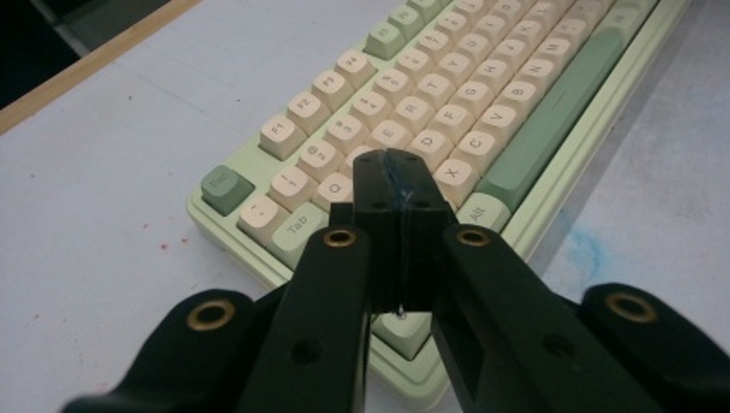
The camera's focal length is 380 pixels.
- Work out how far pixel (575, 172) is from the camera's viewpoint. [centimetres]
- I'd say 16.1 centimetres.
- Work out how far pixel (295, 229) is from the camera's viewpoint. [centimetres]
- I'd say 15.4 centimetres.
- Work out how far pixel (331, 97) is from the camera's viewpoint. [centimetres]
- I'd say 19.1 centimetres.
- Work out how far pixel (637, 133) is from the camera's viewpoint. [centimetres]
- I'd say 18.4 centimetres.
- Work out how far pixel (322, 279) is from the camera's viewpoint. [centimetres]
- I'd say 6.7 centimetres.
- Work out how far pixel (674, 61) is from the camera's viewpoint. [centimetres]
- I'd say 20.6 centimetres.
